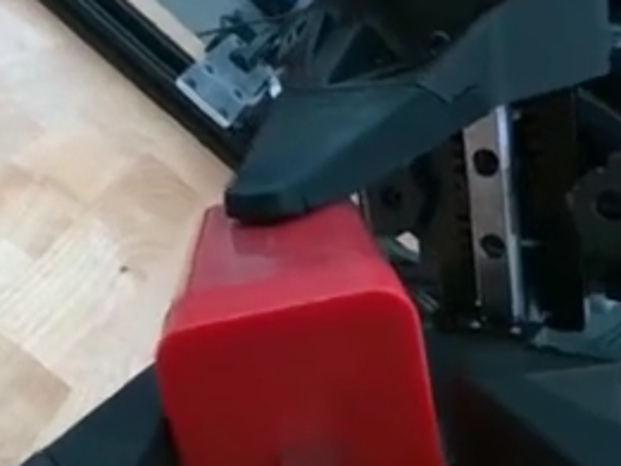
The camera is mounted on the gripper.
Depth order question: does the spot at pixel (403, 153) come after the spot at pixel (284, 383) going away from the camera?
yes

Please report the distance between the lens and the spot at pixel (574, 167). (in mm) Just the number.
176

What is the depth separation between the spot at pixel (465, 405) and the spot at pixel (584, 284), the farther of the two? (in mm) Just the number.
83

